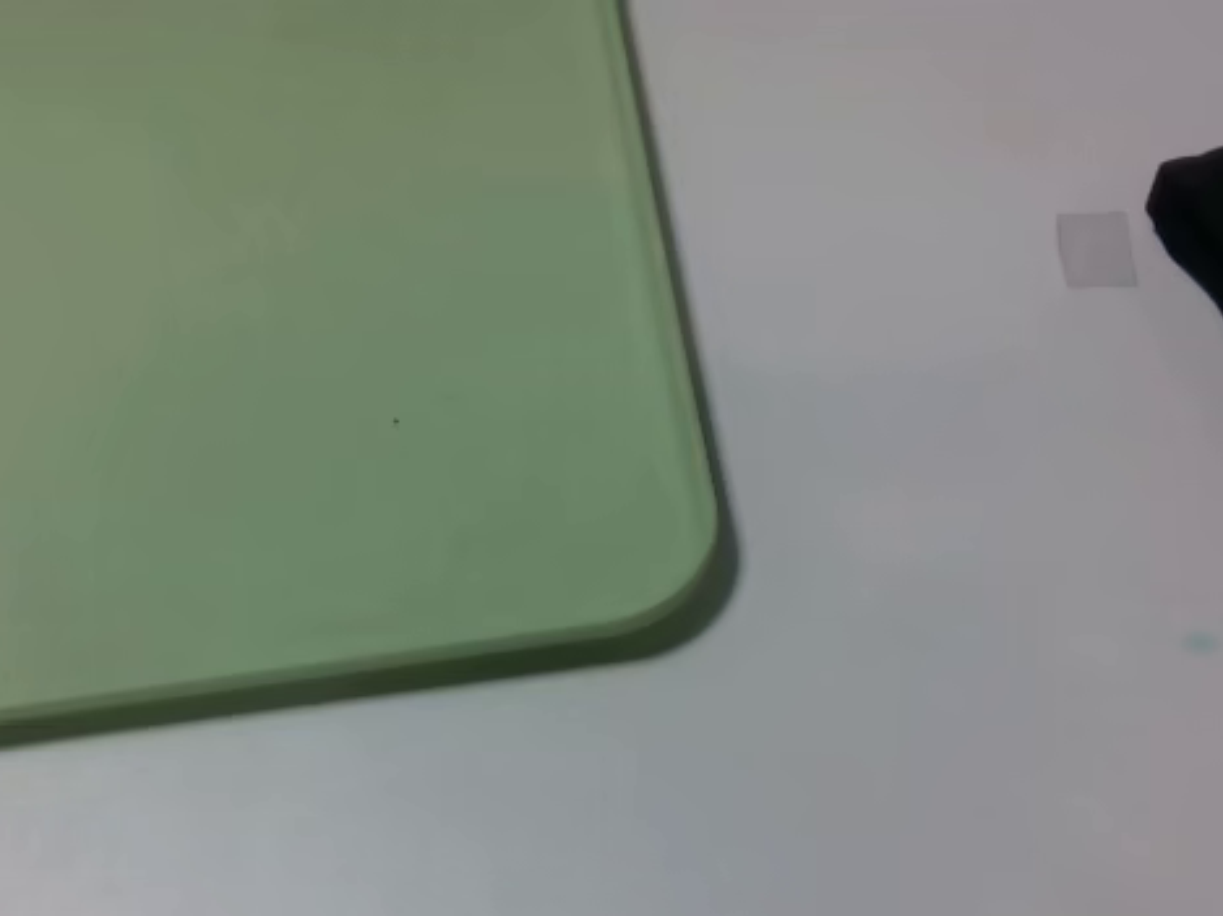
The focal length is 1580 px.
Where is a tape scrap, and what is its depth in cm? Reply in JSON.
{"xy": [1096, 249], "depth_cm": 46.7}
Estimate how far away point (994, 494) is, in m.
0.43
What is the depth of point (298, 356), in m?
0.48
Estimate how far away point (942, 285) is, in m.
0.47
